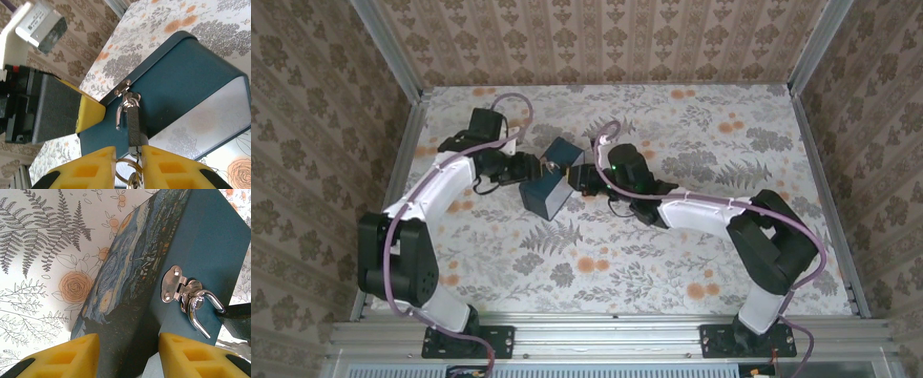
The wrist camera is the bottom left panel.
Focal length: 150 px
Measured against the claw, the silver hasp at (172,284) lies right.
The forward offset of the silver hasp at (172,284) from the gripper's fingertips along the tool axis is 0.01 m.
